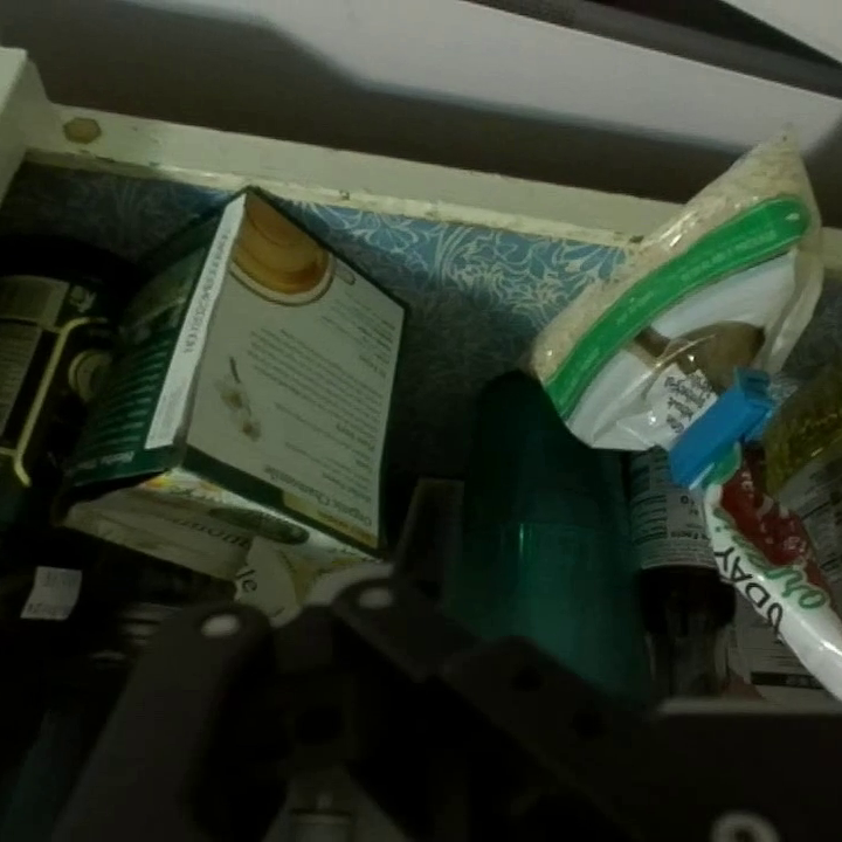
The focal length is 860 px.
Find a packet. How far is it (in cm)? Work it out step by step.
Location: (698, 313)
Endpoints: (568, 425), (818, 213)
Size in the image = √((818 - 568)² + (425 - 213)²) = 328 px
Actual size ≈ 11.3 cm
Distance = focal length × actual size / size in the image = 860 × 11.3 / 328 = 29.6 cm
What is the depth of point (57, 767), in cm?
33.3
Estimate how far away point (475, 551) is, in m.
0.334
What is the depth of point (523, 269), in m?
0.324
